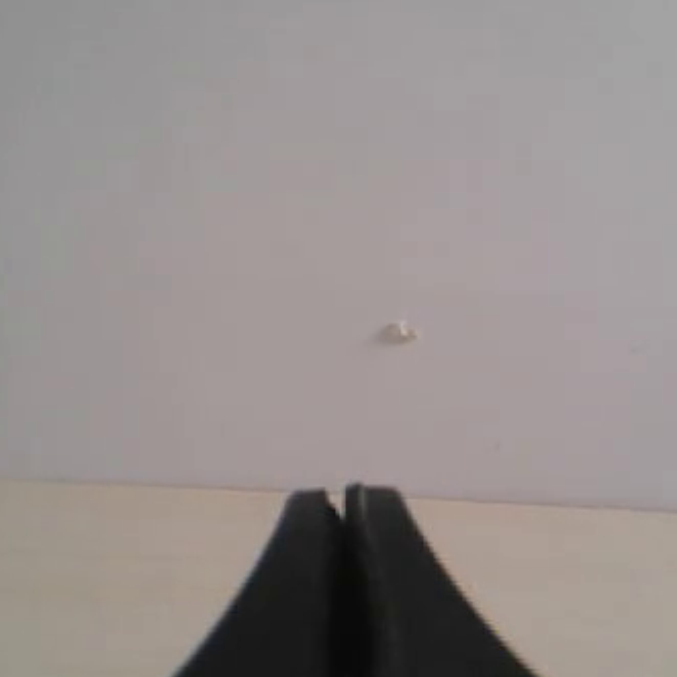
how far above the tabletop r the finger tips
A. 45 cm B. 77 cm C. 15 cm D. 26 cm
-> D
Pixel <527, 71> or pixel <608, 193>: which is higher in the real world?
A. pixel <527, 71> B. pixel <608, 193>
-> A
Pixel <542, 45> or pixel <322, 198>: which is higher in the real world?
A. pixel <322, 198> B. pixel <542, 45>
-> B
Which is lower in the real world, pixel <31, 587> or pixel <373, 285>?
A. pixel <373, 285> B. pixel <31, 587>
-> B
